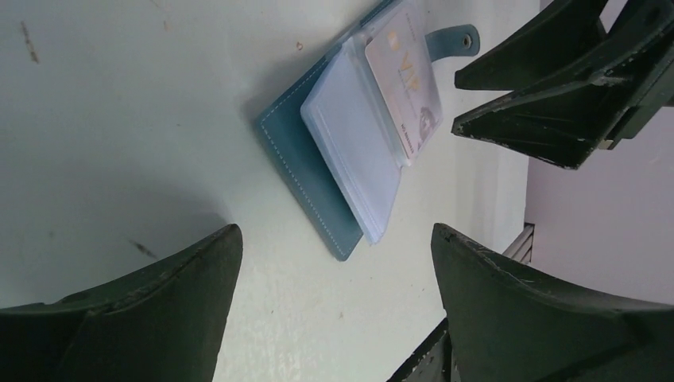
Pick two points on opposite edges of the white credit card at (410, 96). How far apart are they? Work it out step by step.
Actual size ≈ 8.6 cm
Edge pixels: (388, 22), (424, 143)
Apparent size = sqrt((424 - 388)^2 + (143 - 22)^2) = 126 px
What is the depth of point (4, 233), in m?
0.095
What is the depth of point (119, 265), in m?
0.119
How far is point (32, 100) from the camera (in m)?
0.097
